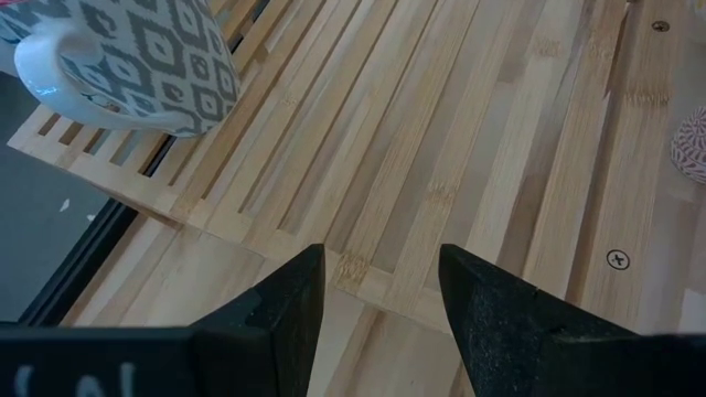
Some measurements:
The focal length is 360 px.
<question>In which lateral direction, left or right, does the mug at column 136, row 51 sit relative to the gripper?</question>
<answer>Left for the mug at column 136, row 51.</answer>
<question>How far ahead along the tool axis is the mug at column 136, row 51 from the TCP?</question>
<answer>8 cm ahead.</answer>
